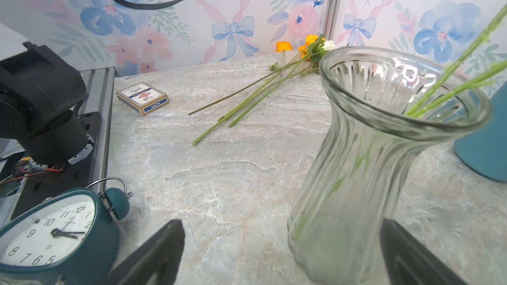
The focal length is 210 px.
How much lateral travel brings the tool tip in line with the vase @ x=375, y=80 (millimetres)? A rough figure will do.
Right: 79 millimeters.
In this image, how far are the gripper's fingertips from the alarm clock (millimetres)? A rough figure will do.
About 244 millimeters.
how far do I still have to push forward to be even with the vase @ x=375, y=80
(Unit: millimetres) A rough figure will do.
About 102 millimeters.
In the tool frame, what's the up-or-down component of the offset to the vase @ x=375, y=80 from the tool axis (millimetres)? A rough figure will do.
Up: 32 millimeters.
